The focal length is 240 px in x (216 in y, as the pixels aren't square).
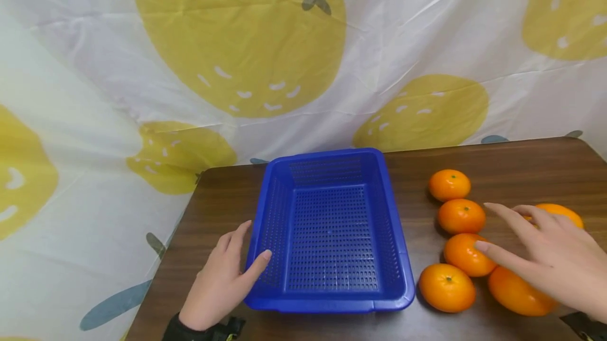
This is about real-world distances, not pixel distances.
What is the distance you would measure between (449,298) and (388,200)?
18.8 centimetres

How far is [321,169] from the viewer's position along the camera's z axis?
23.26 inches

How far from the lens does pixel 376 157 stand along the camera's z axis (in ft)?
1.713

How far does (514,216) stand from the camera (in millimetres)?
315

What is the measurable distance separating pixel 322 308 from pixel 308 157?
340 millimetres

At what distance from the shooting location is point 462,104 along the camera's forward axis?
527mm

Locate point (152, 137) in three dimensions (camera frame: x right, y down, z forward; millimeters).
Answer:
(-359, -88, 565)

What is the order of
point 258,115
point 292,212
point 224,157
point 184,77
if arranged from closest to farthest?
1. point 184,77
2. point 258,115
3. point 292,212
4. point 224,157

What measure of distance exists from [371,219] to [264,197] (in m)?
0.239

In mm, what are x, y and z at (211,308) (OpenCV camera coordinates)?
(-122, 193, 309)

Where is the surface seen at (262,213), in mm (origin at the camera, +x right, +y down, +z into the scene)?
(-90, 94, 488)

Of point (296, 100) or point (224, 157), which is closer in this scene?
point (296, 100)

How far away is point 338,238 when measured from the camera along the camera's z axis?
527 millimetres

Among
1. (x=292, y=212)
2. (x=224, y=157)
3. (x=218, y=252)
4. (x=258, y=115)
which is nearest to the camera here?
(x=218, y=252)

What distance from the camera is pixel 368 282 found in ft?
1.486

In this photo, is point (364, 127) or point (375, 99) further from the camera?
point (364, 127)

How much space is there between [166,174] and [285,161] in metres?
0.323

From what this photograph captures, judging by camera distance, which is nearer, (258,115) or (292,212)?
(258,115)

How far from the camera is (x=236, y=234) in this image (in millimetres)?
388

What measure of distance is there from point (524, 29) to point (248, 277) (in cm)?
61.4

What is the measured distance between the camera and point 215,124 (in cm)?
57.2

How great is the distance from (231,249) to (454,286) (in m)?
0.344

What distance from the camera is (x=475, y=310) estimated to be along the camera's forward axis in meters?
0.395
